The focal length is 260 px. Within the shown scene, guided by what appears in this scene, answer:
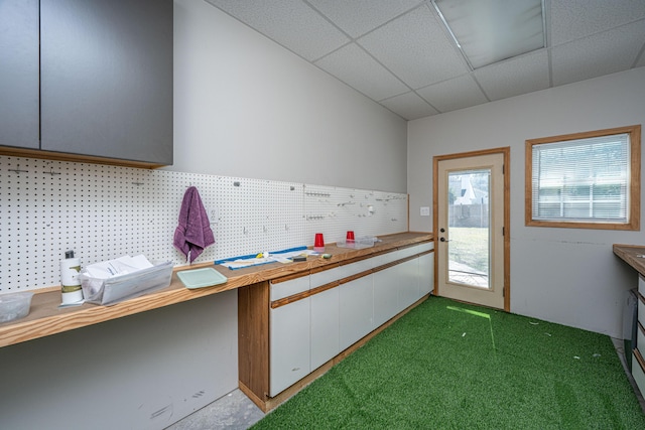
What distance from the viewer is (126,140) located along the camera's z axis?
1.17 meters

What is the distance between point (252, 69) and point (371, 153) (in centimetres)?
183

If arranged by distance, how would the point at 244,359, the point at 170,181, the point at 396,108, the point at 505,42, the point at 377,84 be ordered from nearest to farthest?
1. the point at 170,181
2. the point at 244,359
3. the point at 505,42
4. the point at 377,84
5. the point at 396,108

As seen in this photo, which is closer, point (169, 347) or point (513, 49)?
point (169, 347)

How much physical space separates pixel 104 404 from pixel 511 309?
4.10m

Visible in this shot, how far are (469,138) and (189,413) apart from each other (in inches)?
167

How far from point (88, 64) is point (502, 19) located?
8.71 ft

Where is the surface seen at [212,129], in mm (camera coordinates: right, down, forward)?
(-777, -604, 1803)

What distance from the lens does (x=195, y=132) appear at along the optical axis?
1.72m

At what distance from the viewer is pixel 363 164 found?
3246 millimetres

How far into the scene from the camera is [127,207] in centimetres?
145

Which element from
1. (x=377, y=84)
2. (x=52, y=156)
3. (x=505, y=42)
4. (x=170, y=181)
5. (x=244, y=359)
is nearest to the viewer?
(x=52, y=156)

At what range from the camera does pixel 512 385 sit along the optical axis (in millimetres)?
1938

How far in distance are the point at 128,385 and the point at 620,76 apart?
16.4 feet

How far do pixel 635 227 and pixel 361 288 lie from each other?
9.41ft

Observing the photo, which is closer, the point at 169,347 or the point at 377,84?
the point at 169,347

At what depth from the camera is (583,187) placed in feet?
9.52

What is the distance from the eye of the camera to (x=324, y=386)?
74.9 inches

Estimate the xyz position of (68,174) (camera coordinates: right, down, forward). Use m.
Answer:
(-1.26, -0.20, 1.27)

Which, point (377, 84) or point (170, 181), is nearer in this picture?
point (170, 181)

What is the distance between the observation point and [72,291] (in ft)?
3.51

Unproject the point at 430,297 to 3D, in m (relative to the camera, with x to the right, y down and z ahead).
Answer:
(1.63, 1.24, 3.84)

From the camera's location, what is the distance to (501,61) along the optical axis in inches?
99.2
